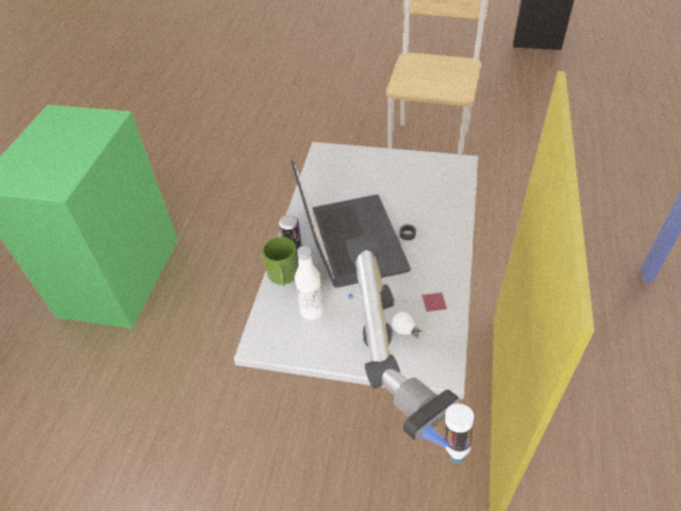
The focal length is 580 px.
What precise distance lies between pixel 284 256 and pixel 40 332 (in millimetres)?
1564

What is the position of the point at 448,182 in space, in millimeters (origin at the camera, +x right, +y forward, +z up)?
(340, 1838, 230)

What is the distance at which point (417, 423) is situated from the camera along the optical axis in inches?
42.75

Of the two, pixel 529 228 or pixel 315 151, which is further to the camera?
pixel 315 151

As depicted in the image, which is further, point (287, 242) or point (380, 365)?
point (287, 242)

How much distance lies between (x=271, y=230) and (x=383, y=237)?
137.5 centimetres

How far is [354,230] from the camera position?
1697 millimetres

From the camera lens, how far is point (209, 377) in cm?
241.0

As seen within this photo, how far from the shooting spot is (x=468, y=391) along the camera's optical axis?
7.601 ft

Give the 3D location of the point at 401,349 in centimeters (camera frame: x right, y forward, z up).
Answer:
(15.1, 143.6, -23.2)

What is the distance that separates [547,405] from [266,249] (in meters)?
0.80

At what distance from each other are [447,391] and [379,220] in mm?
695

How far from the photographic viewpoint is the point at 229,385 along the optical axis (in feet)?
7.80

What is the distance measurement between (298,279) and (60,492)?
1411mm

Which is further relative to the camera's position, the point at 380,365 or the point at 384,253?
the point at 384,253

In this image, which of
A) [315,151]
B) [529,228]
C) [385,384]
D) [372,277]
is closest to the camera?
[385,384]

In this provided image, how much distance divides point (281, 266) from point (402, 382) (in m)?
0.51

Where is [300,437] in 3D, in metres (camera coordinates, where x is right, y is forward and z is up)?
(-0.152, 2.219, -0.691)

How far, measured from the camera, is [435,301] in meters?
1.52

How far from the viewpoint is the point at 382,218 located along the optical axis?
5.662 ft

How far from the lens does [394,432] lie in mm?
2215

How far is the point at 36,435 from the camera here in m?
2.27

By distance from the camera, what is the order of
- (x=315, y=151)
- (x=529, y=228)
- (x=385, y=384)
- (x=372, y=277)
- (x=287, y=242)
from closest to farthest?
1. (x=385, y=384)
2. (x=372, y=277)
3. (x=287, y=242)
4. (x=529, y=228)
5. (x=315, y=151)
